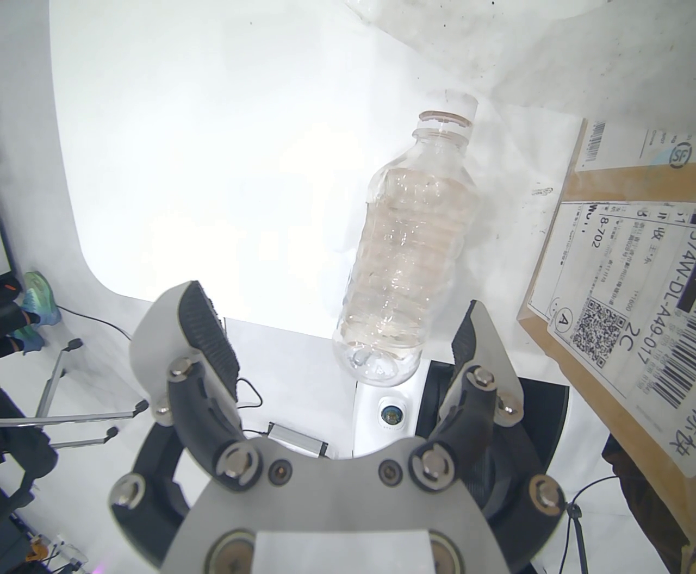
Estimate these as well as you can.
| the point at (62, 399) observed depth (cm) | 149.1 |
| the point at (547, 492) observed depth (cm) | 6.2 |
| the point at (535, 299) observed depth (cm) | 18.0 |
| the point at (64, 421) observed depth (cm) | 108.6 |
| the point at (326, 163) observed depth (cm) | 19.5 |
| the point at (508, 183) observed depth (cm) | 17.4 |
